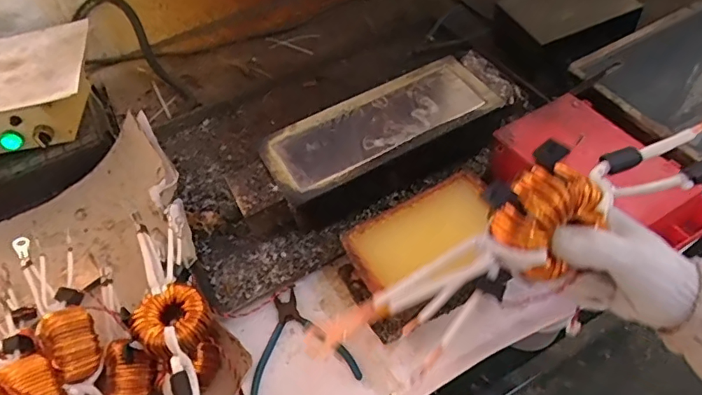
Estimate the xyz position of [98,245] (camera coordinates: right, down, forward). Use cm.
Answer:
(-37.7, 7.2, 74.7)

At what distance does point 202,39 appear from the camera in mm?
1021

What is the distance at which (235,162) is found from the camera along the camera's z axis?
0.80 metres

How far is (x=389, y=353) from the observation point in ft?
1.89

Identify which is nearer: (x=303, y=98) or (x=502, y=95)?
(x=502, y=95)

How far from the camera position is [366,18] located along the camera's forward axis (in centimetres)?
103.0

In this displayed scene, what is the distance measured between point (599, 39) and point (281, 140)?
0.55 m

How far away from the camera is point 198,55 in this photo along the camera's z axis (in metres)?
1.02

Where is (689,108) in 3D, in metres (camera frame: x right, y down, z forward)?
(0.927, -0.244, 1.310)

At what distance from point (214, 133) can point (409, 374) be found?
1.715 ft

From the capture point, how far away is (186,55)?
1.02 m

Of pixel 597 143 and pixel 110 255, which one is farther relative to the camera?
pixel 110 255

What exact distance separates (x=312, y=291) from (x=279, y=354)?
8.9 centimetres

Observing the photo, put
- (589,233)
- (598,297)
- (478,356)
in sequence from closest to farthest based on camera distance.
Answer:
(589,233), (598,297), (478,356)

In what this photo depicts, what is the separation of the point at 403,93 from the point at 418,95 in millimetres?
23

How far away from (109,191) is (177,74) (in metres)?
0.31

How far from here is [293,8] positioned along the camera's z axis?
1.04 metres

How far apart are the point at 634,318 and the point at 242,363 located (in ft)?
1.35

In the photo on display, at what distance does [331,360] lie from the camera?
57.5 cm

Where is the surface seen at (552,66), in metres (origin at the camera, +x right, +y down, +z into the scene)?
(0.358, -0.233, 0.856)

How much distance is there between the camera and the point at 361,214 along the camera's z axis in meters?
0.70

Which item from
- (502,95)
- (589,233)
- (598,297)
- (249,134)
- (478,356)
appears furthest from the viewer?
(249,134)

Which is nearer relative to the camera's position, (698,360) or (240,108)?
(698,360)
